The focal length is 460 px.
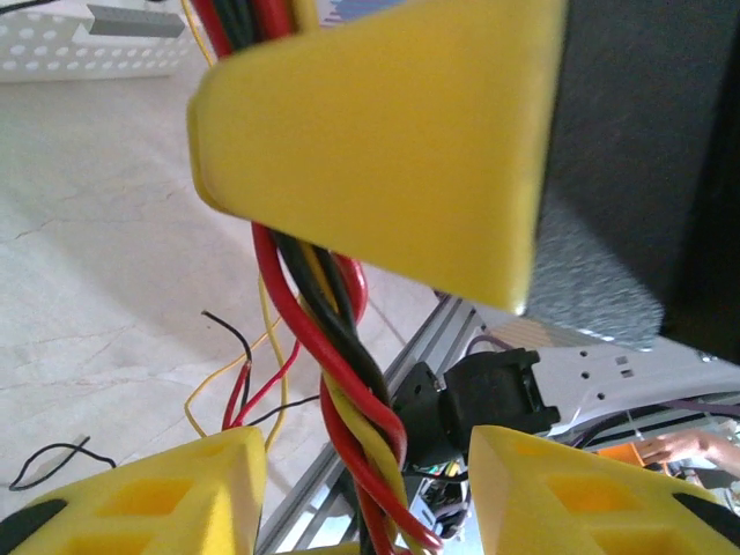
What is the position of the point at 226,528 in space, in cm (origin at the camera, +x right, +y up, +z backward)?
(-2.1, -3.8, -6.9)

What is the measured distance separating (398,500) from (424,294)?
53.9cm

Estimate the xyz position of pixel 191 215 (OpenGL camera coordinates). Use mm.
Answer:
(-144, 53, -379)

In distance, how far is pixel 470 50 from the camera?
40 millimetres

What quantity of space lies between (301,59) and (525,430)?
341 mm

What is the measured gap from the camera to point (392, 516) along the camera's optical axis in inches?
3.51

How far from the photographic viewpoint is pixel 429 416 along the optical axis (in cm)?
39.9

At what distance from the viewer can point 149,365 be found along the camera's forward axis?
0.297 meters

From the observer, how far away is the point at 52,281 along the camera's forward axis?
276mm

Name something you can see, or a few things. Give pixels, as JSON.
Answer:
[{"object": "twisted cables", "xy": [359, 393]}]

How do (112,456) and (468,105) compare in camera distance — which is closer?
(468,105)

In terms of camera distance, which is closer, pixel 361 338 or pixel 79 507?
pixel 79 507

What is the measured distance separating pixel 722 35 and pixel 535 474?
0.060 m

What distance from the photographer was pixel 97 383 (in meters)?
0.269

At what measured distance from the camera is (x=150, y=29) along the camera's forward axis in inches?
12.81

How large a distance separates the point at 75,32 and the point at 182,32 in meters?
0.091

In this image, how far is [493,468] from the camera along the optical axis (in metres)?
0.078

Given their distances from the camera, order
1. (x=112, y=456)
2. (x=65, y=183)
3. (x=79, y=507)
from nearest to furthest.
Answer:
(x=79, y=507), (x=112, y=456), (x=65, y=183)
